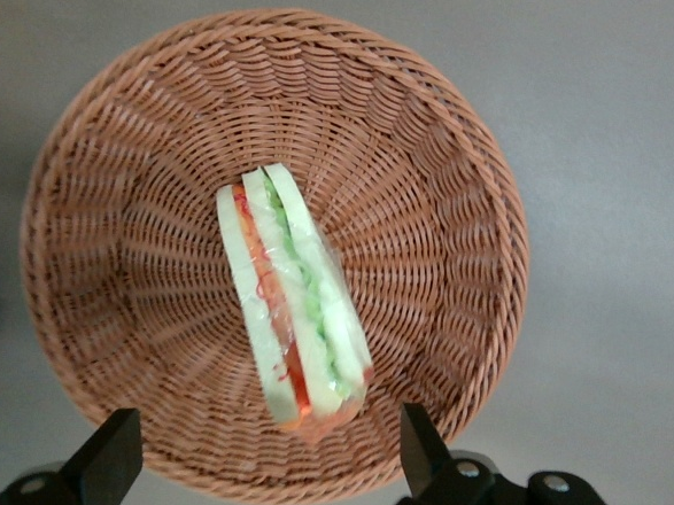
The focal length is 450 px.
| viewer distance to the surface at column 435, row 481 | 103 millimeters |
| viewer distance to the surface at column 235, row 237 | 234 millimeters |
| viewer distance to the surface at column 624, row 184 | 301 millimeters |
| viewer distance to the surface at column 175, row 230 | 293 millimeters |
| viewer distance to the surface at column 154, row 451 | 282 millimeters |
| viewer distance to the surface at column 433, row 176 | 280 millimeters |
